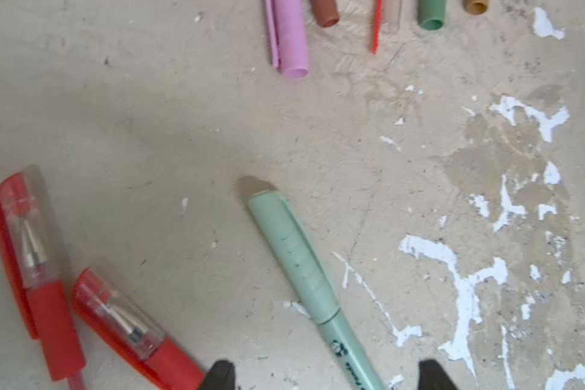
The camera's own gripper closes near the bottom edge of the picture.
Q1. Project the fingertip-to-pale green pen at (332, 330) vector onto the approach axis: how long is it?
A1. Approximately 59 mm.

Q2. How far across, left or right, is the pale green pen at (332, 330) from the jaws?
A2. For the pale green pen at (332, 330): 3 mm to the right.

